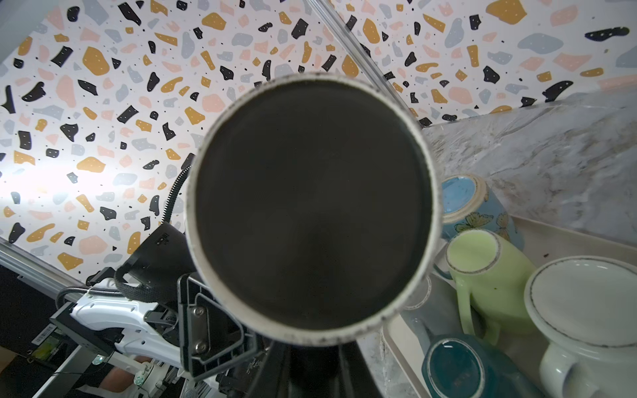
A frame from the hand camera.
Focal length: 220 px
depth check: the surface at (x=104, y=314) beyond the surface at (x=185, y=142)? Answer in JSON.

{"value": false}

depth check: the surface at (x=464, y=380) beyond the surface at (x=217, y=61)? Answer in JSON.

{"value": false}

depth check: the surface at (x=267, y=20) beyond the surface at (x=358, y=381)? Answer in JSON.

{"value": true}

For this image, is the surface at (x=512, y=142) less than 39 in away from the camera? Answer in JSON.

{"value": true}

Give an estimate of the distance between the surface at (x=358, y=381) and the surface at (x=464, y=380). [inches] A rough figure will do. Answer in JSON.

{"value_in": 8}

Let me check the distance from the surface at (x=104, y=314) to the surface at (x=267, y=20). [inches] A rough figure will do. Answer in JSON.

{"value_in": 29}

